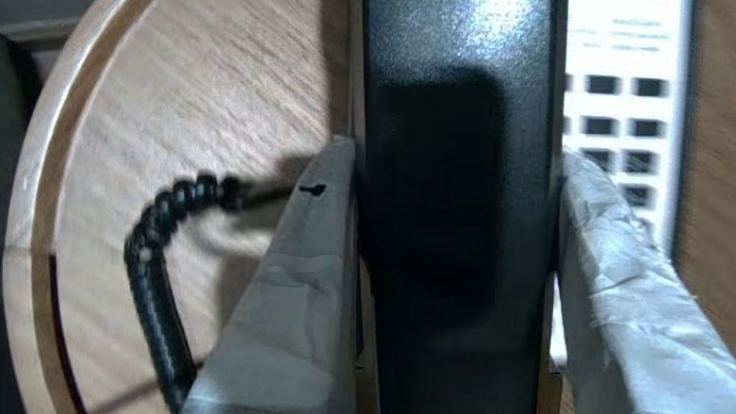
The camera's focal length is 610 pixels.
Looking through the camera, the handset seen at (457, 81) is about 11.8 centimetres away.
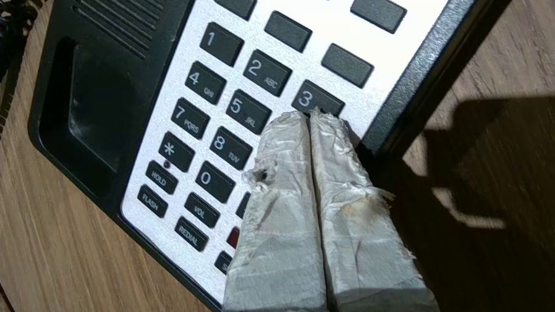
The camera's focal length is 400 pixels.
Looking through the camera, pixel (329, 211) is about 8.6 centimetres away.
